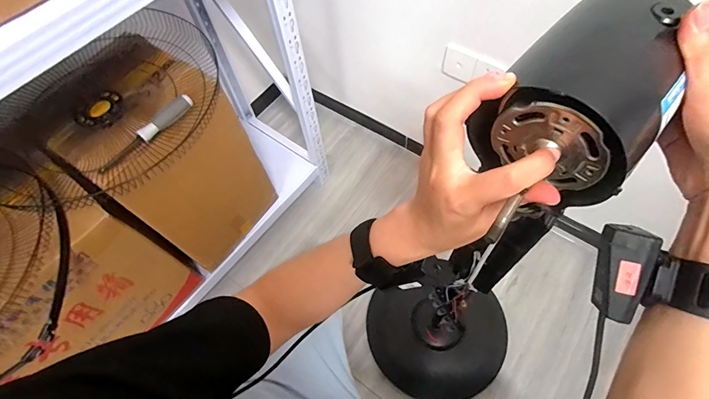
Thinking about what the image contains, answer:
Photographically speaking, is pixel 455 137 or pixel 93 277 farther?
pixel 93 277

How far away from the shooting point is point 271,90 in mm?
1611

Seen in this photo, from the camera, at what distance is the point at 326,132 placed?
1.576m

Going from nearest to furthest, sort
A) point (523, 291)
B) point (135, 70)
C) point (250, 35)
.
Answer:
point (135, 70)
point (250, 35)
point (523, 291)

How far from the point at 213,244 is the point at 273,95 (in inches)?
32.05

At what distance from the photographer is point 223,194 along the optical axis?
3.268 feet

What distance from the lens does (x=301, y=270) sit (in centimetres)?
38.2

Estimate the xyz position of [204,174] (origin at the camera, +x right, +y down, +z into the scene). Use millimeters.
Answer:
(-361, -60, 893)

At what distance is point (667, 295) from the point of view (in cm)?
26.7

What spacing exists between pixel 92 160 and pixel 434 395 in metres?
1.044

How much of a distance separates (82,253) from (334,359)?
1.753 ft

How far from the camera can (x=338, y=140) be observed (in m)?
1.567

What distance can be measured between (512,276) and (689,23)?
1.160 m

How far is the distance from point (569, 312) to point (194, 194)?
1.143 m

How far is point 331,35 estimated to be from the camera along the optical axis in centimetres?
125.7

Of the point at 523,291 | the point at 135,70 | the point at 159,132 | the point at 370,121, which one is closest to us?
the point at 159,132

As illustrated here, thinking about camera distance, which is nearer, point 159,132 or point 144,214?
point 159,132

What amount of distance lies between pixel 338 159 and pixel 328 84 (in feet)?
0.950

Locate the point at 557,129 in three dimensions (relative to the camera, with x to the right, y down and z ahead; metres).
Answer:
(0.132, -0.046, 0.243)

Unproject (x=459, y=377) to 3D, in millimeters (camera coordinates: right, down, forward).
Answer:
(307, 521, 1089)

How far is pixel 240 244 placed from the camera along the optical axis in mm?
1167

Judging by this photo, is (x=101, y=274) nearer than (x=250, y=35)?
Yes

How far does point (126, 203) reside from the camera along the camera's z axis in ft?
2.503
